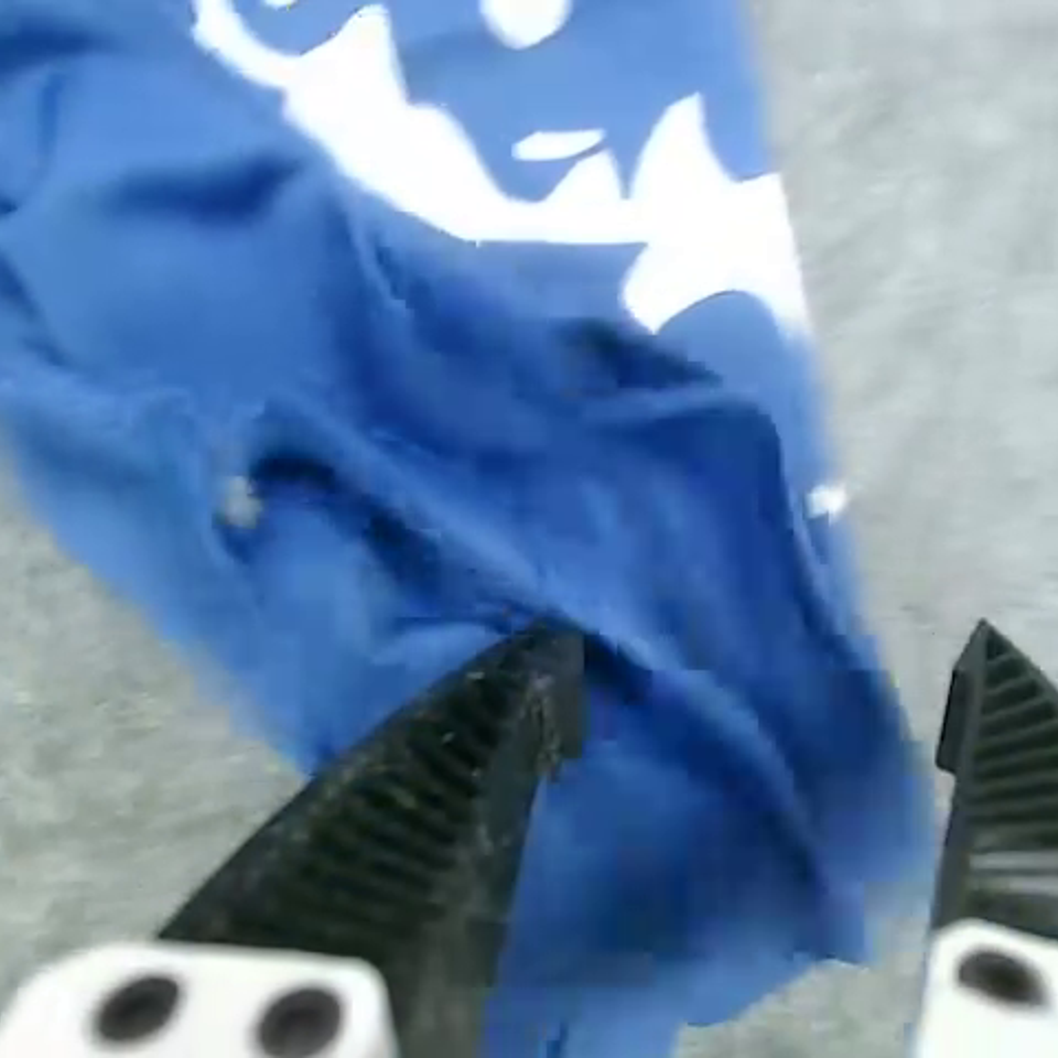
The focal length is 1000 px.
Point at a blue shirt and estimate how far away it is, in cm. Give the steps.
Position in the image: (499, 439)
Endpoints: (106, 577), (821, 403)
Size in pixels = √((821 - 106)² + (577 - 403)²) = 736 px
Physical size ≈ 11.8 cm
Distance = focal length × physical size / size in pixels = 1000 × 11.8 / 736 = 16.0 cm
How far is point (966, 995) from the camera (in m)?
0.075
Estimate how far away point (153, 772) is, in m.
0.163
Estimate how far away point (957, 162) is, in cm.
16.9
